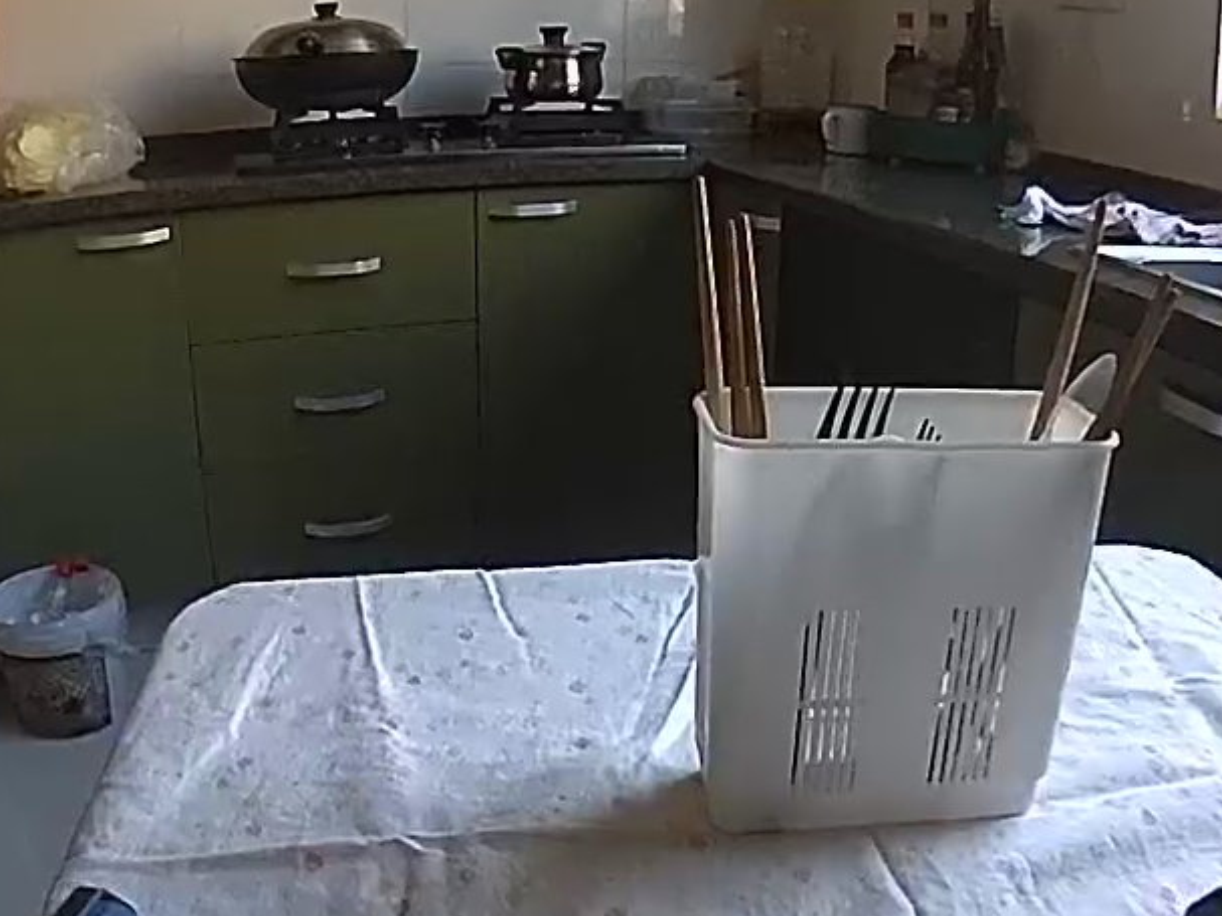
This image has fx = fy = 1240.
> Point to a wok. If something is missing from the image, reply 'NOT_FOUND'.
(325, 67)
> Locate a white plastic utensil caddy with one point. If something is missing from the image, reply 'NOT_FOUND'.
(896, 613)
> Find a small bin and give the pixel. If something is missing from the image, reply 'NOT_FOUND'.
(57, 645)
